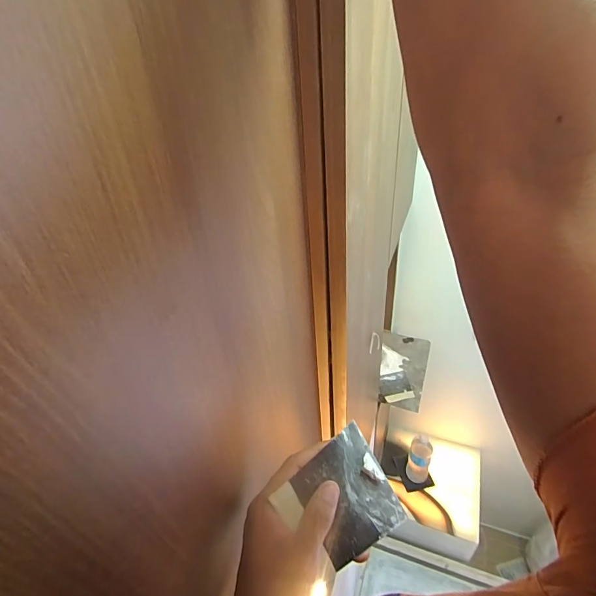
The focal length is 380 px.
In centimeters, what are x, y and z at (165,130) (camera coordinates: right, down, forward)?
(-6.1, -7.7, 17.6)

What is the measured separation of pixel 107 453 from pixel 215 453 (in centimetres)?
11.6

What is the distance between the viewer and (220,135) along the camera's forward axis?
0.221 m

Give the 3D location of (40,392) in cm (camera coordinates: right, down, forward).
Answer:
(-9.3, 3.4, 13.8)

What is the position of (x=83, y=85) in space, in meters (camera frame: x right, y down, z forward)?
(-0.075, -0.074, 0.133)

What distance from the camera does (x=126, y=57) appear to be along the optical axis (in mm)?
150

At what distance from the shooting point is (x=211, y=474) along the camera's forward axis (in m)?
0.278

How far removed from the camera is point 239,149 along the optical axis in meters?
0.242

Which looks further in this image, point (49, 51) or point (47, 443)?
point (47, 443)

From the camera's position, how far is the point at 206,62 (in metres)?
0.197

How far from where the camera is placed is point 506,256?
18.0cm

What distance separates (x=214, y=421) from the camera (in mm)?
269

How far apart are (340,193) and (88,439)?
11.11 inches

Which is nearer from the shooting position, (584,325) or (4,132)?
(4,132)

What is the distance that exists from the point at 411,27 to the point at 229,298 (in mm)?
189

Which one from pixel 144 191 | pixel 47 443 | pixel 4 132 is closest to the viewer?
pixel 4 132

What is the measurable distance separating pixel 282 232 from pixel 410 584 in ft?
5.487

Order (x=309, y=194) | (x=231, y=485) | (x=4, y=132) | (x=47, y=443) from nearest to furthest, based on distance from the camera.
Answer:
(x=4, y=132) < (x=47, y=443) < (x=231, y=485) < (x=309, y=194)

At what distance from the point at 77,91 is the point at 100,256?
0.192 ft

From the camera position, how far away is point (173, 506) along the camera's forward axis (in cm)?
23.4

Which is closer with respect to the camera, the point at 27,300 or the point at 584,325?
the point at 27,300

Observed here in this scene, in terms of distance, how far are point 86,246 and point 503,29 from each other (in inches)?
7.96

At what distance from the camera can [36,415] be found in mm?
137
